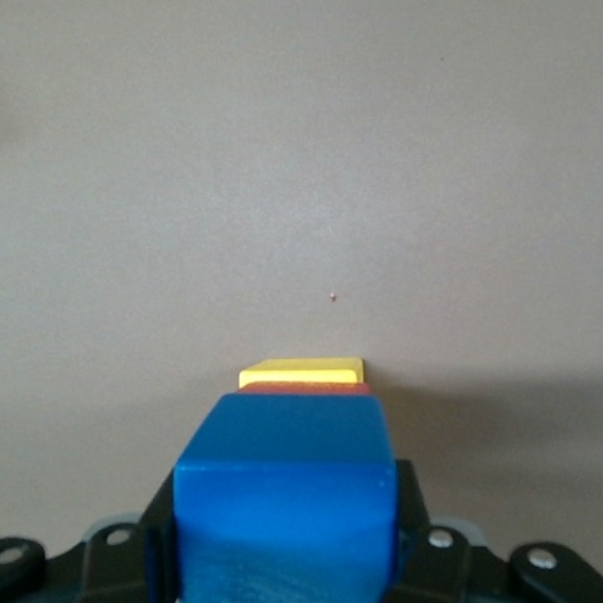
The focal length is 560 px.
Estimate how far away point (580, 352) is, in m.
0.267
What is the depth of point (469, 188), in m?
0.273
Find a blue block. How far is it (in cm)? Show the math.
Position in the image: (284, 476)
Edge pixels: (175, 512), (394, 512)
Span in the image = 394 - 175 = 219 px
True span: about 4.7 cm
Distance = focal length * true span / span in the image = 560 * 4.7 / 219 = 12.0 cm
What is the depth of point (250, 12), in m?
0.286
